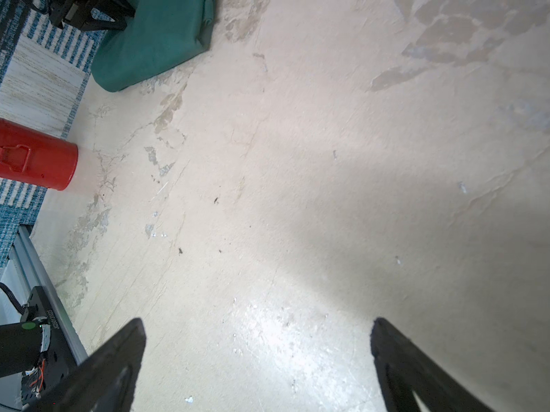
Judging by eye, the spot at (97,385) is six centimetres from the camera.
The actual distance between the spot at (34,239) and the spot at (309,357) is close to fifty-eight centimetres.
In this image, the depth of the spot at (6,369) is roughly twenty-seven centimetres.
Of the spot at (309,357) and the spot at (34,239), the one nearer the lens is the spot at (309,357).
